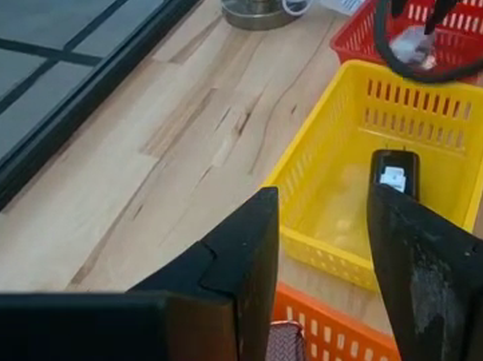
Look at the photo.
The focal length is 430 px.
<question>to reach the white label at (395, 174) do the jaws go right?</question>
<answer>Yes.</answer>
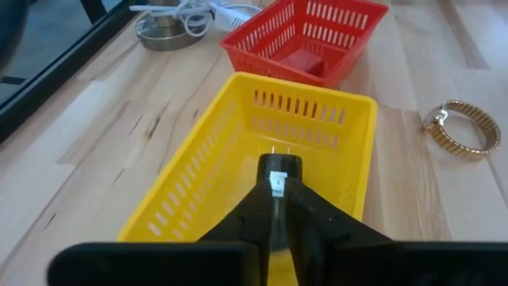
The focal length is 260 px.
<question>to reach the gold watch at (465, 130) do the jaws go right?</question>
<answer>Yes.</answer>
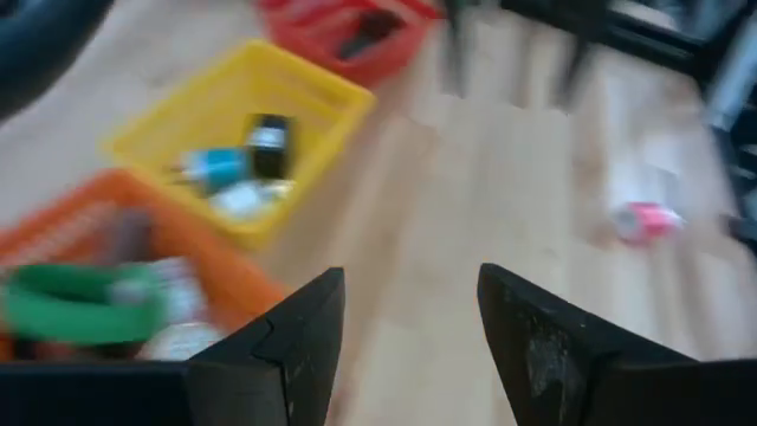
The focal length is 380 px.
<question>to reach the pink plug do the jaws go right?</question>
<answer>Yes.</answer>
